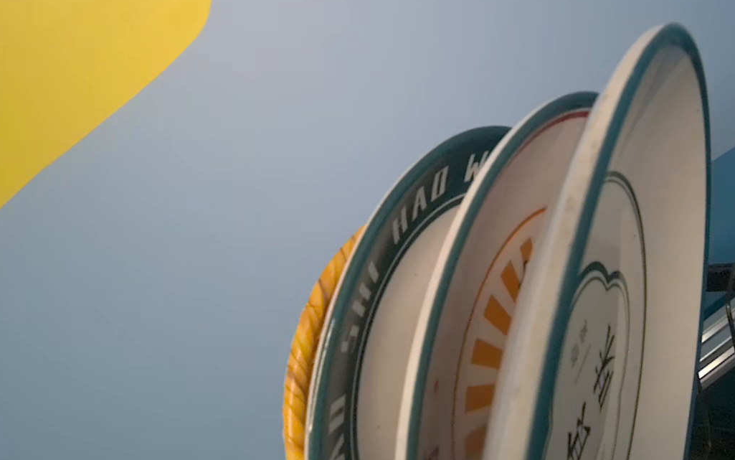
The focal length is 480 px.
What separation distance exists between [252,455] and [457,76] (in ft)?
1.074

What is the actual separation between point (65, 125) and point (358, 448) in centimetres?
29.2

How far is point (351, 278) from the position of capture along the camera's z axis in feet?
0.457

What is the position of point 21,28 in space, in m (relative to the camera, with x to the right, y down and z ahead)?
(-0.188, -0.107, 0.322)

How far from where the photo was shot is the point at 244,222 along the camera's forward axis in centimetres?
36.3

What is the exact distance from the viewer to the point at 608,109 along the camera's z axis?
0.082 m

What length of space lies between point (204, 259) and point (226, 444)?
5.97 inches

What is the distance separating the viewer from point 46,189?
35.4 cm

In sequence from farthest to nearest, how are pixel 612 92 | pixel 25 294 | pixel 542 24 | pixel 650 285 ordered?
pixel 25 294 → pixel 542 24 → pixel 650 285 → pixel 612 92

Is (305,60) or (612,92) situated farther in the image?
(305,60)

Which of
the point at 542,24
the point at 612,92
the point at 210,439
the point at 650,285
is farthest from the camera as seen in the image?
the point at 210,439

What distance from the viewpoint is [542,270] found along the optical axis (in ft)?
0.231

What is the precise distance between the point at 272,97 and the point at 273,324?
156 mm

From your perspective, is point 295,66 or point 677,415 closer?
point 677,415

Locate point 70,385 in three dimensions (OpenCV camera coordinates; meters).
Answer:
(-0.204, 0.103, 0.403)

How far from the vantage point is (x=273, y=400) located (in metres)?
0.413

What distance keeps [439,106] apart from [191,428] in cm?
30.1

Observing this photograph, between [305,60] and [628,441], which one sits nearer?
[628,441]

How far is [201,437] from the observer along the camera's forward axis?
42.2cm

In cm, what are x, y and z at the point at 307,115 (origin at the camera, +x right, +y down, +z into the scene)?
(-3.6, -7.0, 33.8)

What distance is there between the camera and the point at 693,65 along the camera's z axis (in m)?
0.123

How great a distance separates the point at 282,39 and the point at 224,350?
0.707 feet

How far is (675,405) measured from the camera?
174 mm
